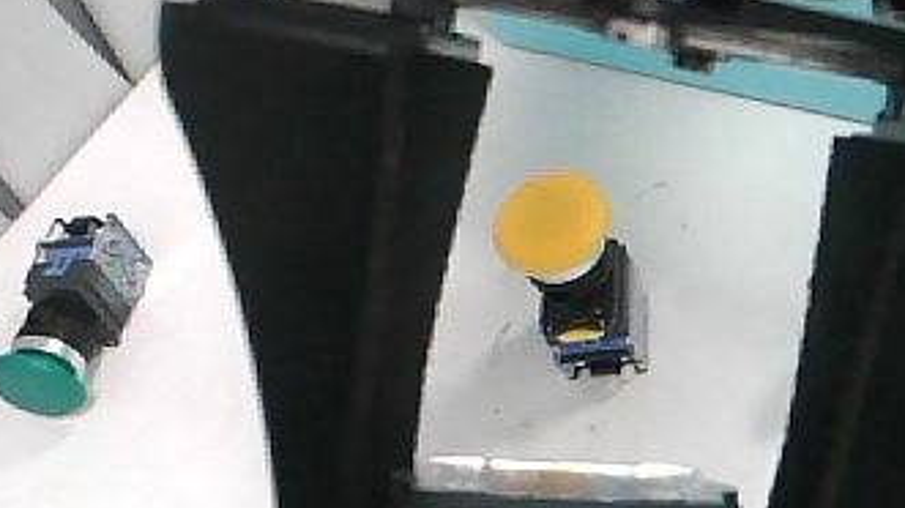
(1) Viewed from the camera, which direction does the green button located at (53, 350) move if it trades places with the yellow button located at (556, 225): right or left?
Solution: right
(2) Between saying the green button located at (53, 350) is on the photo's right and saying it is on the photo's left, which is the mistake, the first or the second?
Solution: the first
